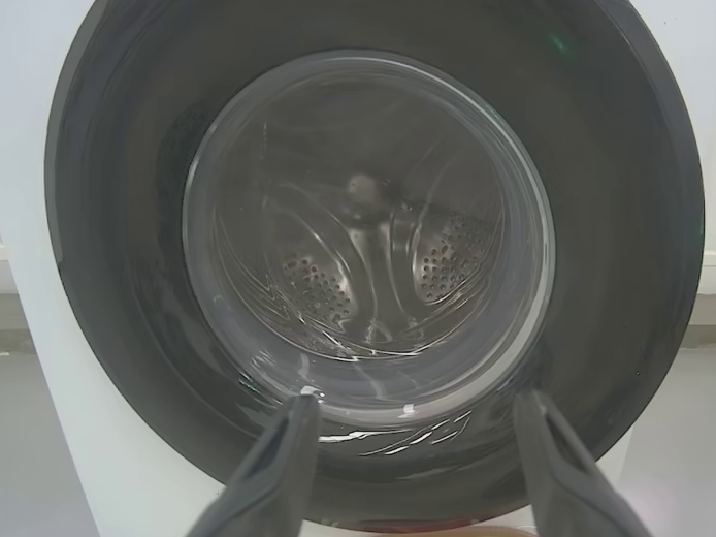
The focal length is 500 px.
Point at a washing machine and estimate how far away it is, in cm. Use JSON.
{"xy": [340, 168], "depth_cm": 41.3}
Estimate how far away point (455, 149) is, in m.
0.395
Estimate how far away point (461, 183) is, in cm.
41.3
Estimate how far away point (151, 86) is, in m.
0.332
